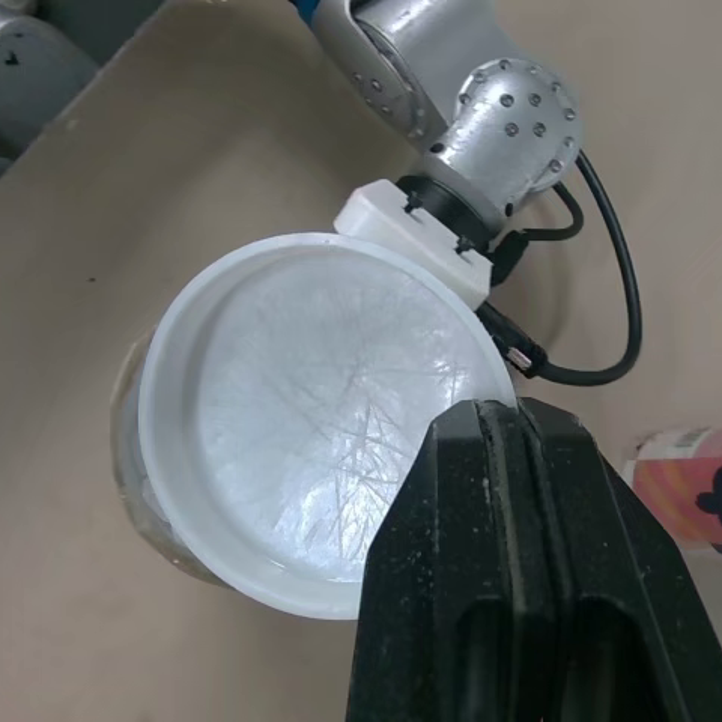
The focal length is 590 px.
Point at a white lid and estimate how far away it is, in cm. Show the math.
Pixel: (304, 361)
Edges: (194, 552), (410, 263)
Size in pixels = √((410 - 194)² + (552 - 263)²) = 361 px
Real size ≈ 6.2 cm
Distance = focal length × real size / size in pixels = 590 × 6.2 / 361 = 10.1 cm
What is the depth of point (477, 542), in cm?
6.1
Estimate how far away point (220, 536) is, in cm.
10.3
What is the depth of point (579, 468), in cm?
6.9
